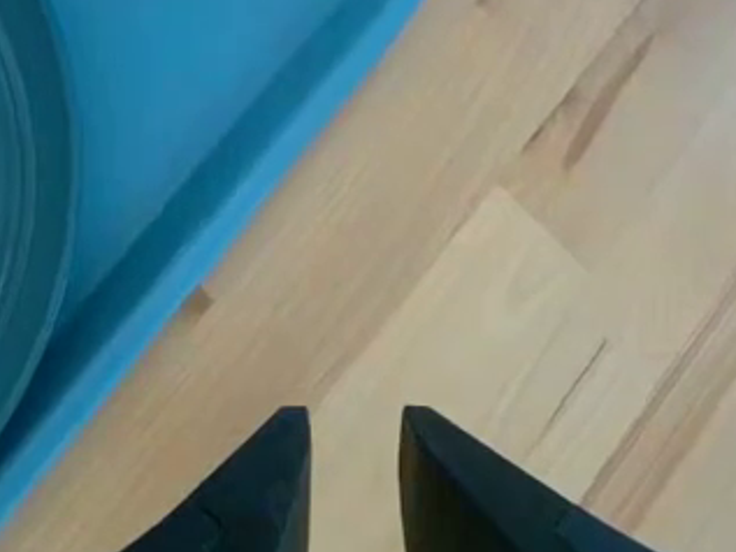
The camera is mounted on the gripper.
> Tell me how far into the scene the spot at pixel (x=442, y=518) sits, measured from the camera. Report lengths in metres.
Looks like 0.084 metres.
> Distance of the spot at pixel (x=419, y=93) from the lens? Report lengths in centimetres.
Around 26.2 centimetres.
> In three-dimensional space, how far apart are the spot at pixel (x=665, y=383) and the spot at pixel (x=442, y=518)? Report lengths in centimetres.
It's about 22.1 centimetres.
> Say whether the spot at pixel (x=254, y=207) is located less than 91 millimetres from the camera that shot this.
no
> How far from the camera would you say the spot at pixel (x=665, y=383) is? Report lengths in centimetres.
Roughly 28.1 centimetres.
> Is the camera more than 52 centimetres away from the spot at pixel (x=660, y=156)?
no
